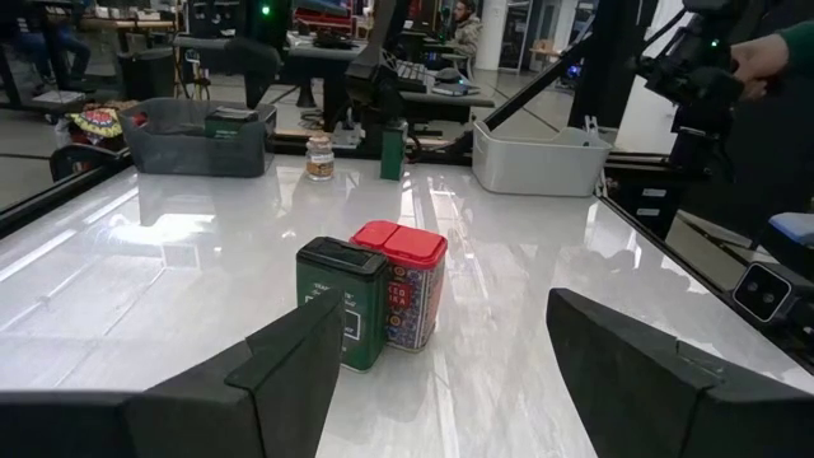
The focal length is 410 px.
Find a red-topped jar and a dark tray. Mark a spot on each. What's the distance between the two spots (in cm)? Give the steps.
Red-topped jar: at (410, 286), depth ≈ 28.6 cm
Dark tray: at (204, 144), depth ≈ 57.5 cm
Offset in the image plane ≈ 33.1 cm
Depth offset = 57.5 - 28.6 = 28.9 cm
Distance = √(offset in the image plane² + depth offset²) = √(33.1² + 28.9²) = 43.9 cm
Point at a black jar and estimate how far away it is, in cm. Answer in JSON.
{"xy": [361, 294], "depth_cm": 26.2}
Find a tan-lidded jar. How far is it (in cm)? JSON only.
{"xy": [319, 155], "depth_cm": 61.2}
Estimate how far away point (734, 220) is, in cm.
256.5
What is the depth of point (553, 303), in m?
0.102
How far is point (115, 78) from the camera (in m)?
3.692
